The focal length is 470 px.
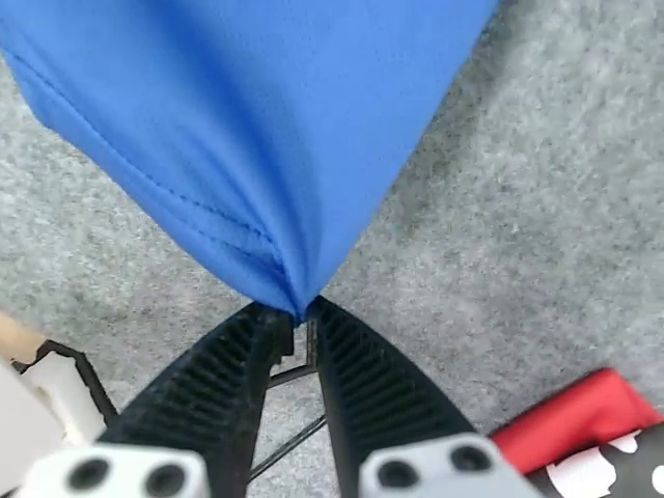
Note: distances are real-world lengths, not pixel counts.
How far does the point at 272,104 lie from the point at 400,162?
0.134ft

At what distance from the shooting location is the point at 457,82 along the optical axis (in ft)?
0.432

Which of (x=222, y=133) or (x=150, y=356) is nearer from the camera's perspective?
(x=222, y=133)

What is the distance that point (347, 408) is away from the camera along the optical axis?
0.093 meters

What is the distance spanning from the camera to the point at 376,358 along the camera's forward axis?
10.6 cm

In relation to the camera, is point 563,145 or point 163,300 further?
point 163,300

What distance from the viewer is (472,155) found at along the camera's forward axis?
0.143 m

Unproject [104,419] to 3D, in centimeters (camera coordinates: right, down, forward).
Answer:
(-9.2, 7.3, 19.6)

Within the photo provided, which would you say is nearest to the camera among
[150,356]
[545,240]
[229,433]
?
[229,433]

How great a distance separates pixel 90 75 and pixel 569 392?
0.195 metres

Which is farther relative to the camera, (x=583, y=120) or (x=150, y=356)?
(x=150, y=356)

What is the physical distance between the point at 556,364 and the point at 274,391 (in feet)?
0.361

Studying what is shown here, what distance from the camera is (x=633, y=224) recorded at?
0.493ft

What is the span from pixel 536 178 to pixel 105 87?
0.424 ft

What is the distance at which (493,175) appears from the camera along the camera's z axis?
145 millimetres

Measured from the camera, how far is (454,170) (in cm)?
14.5

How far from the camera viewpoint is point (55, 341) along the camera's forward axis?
0.188m

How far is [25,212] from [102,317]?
47 mm

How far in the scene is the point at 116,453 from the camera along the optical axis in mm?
75

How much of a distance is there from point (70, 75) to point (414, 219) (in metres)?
0.110

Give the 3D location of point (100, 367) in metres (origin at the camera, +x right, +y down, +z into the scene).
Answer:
(-0.092, 0.051, 0.192)

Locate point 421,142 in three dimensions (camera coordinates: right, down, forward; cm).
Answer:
(2.8, -2.9, 13.9)

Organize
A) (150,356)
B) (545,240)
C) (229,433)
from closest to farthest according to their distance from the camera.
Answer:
(229,433) → (545,240) → (150,356)
